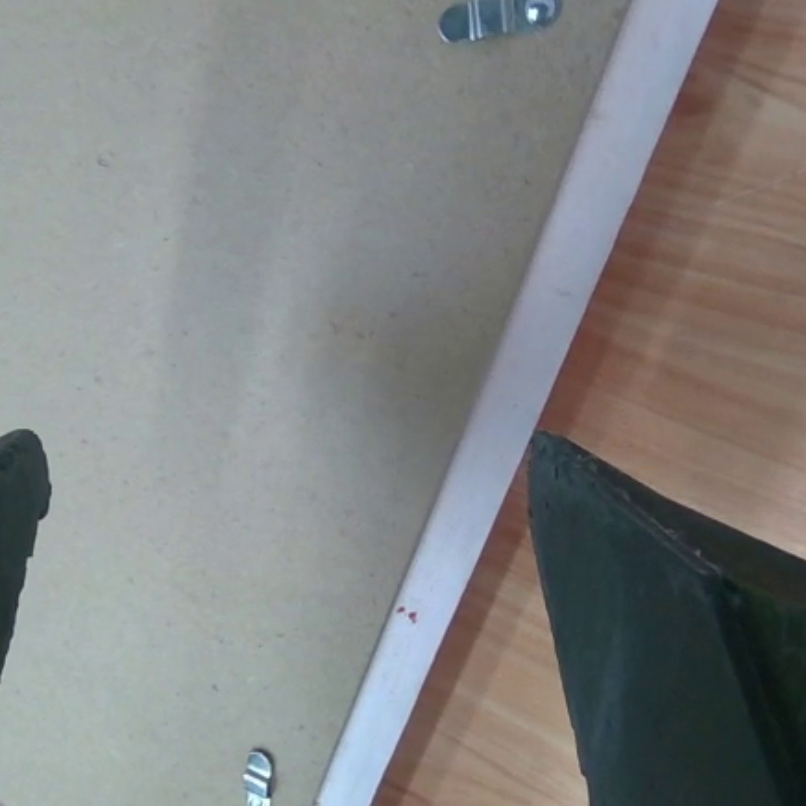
**Question:** On which side, left or right, of the fingers is the small metal clip @ 503,12?
a: left
b: right
**Answer:** b

**Question:** How deep is the small metal clip @ 503,12 relative to the fingertips, in the gripper's pointing direction?
a: 8.2 cm
b: 36.5 cm
c: 17.3 cm
**Answer:** a

